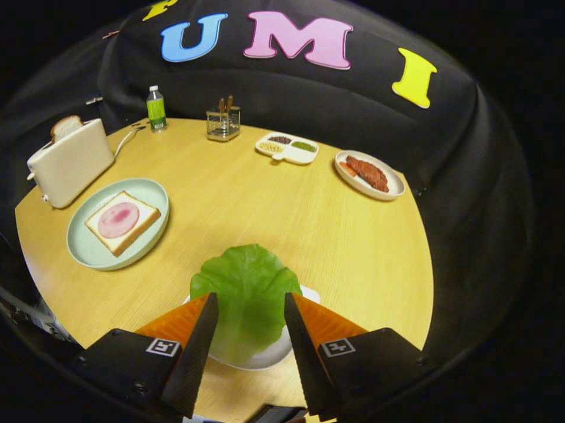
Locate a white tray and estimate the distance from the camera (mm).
(x=268, y=355), 146 millimeters
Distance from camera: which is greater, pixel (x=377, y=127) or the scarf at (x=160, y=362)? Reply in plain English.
I can't find the scarf in this picture.
